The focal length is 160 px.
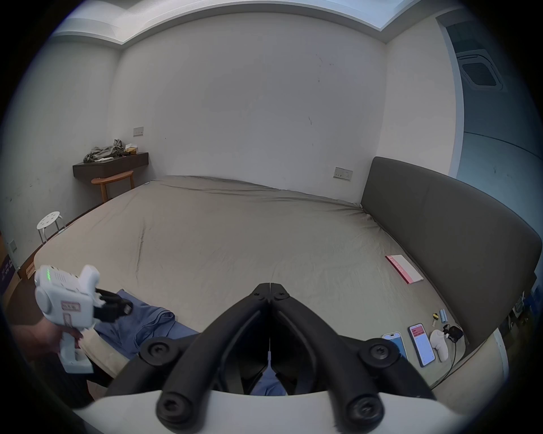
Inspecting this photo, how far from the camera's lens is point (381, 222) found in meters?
1.04

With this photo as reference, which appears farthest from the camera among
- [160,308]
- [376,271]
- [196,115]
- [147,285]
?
[196,115]

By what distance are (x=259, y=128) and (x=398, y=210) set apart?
4.069 feet

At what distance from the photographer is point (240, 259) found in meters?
0.56

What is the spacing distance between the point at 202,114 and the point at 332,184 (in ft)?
4.46

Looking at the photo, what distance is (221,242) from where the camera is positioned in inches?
24.78

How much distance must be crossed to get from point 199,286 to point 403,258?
0.98 meters

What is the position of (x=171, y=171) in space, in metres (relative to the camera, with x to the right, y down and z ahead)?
(-1.034, -0.471, 1.420)

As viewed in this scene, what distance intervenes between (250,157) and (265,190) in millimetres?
323

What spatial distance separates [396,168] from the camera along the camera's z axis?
88.3 centimetres

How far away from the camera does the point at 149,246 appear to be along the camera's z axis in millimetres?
511

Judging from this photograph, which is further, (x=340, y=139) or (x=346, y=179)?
(x=346, y=179)

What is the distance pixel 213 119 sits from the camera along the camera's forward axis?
1201 mm

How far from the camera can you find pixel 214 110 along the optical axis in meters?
1.16

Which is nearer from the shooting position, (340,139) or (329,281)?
(329,281)

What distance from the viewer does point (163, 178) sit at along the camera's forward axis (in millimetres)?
1317

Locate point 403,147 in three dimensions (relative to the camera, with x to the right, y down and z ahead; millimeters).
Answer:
(991, -525, 860)

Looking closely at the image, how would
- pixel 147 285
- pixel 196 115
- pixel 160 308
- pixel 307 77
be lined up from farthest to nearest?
pixel 196 115 > pixel 307 77 > pixel 147 285 > pixel 160 308

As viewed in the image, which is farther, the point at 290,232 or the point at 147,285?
the point at 290,232

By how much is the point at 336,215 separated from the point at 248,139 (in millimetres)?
946

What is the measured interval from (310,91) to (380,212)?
45.14 inches

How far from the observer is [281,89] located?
107.0cm

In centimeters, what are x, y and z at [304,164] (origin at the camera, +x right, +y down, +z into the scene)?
(28.8, -46.1, 133.9)
